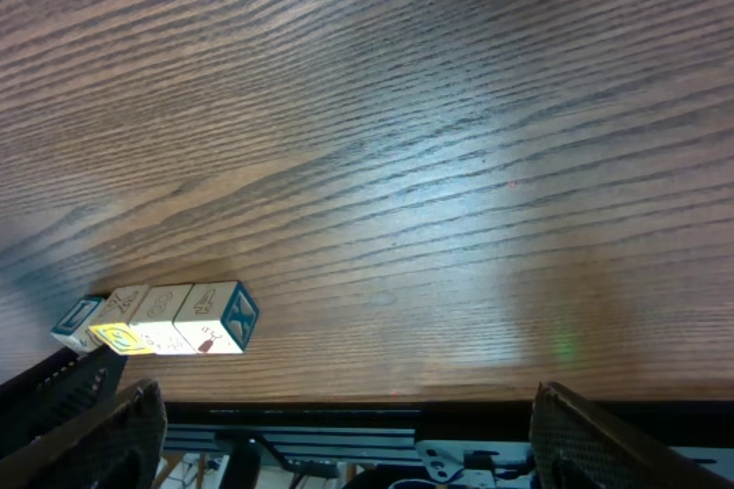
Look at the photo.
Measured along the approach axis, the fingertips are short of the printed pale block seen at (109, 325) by 5 in.
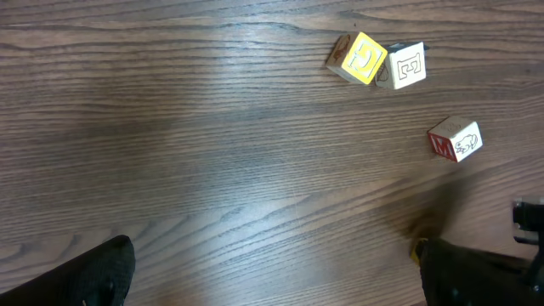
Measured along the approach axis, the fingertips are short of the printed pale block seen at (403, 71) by 6 in.
